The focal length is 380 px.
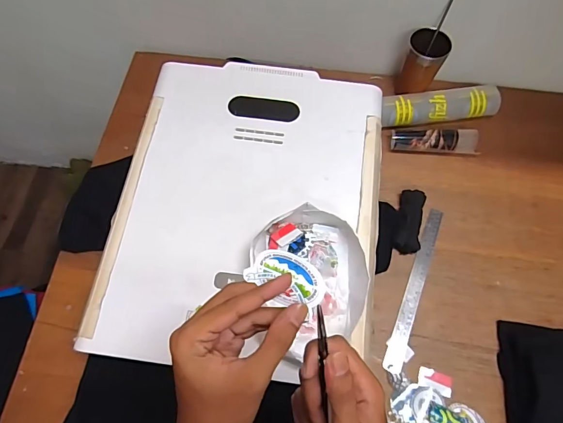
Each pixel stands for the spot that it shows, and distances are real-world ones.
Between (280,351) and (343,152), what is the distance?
41.7 centimetres

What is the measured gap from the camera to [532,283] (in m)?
0.728

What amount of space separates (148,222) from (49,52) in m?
1.729

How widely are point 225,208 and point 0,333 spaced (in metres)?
0.863

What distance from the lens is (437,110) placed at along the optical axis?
830mm

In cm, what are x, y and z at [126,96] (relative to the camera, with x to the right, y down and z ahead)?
(-36.6, -27.1, 90.5)

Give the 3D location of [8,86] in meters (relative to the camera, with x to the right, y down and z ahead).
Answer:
(-1.263, -0.577, 1.779)

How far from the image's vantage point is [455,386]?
660mm

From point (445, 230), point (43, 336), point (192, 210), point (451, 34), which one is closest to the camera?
point (192, 210)

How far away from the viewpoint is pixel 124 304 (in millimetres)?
554

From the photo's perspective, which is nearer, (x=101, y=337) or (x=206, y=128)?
(x=101, y=337)

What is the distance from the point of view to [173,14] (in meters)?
2.098

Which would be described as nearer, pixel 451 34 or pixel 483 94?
pixel 483 94

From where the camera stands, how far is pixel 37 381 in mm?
661

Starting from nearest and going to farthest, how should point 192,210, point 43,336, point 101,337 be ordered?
point 101,337 < point 192,210 < point 43,336

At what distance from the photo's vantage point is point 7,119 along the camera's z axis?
1.818 meters

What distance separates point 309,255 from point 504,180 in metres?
0.533

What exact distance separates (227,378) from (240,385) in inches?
0.41

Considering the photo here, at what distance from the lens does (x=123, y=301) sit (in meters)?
0.554

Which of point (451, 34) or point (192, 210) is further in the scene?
point (451, 34)

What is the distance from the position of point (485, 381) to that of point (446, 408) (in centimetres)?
8.5

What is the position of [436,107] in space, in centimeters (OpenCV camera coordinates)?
(33.5, -22.4, 82.8)

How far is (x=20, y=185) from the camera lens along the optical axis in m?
1.741
